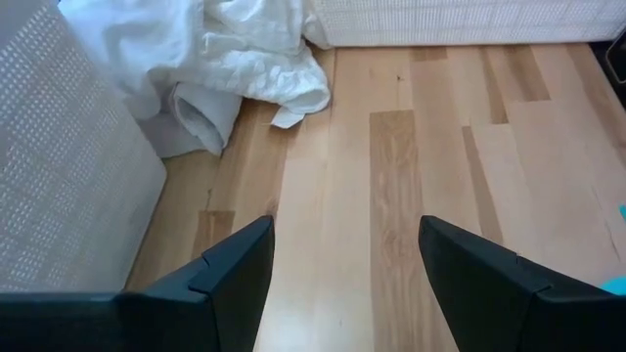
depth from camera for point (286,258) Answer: The camera is 27.7 cm from point (286,258).
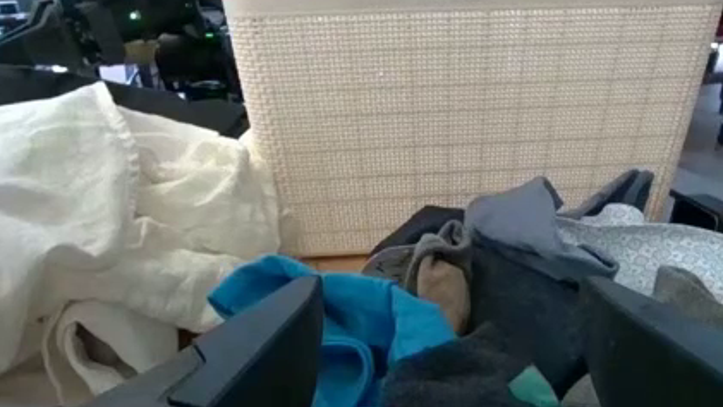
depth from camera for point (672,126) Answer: The camera is 41.3 cm from point (672,126).
